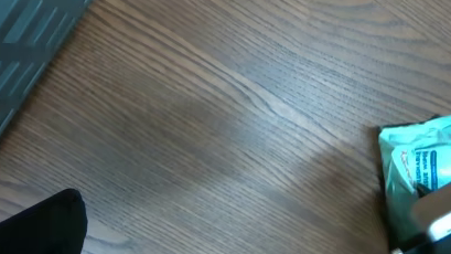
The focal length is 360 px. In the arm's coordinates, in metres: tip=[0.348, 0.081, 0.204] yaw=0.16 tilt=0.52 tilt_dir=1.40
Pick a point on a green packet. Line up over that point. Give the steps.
Green packet: pixel (418, 145)
Going straight down, the gripper lands at: (219, 132)
Gap right in the image ≈ 0.173 m
Gap up in the image ≈ -0.011 m
Image right, in the arm's axes = (cos(yaw), sin(yaw)) = (cos(0.16), sin(0.16)) = (0.987, 0.159)
Image up, in the arm's axes = (-sin(yaw), cos(yaw)) = (-0.159, 0.987)
Move = gap right * image right + gap up * image up = 0.173 * (0.987, 0.159) + (-0.011) * (-0.159, 0.987) = (0.172, 0.017) m
Target = tip + move = (0.348, 0.081) + (0.172, 0.017) = (0.520, 0.098) m
Distance to move = sqrt(0.172^2 + 0.017^2) = 0.173 m
Lined up before moving (within 0.02 m)? 0.173 >= 0.02, so no
